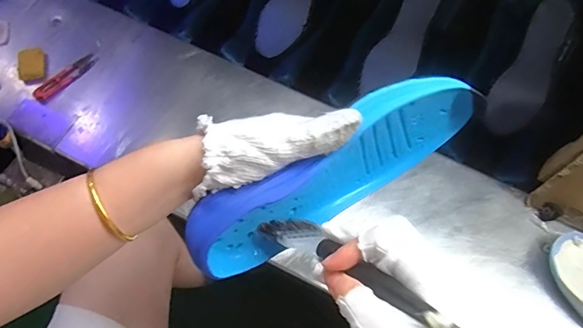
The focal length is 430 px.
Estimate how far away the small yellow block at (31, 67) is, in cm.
63.2
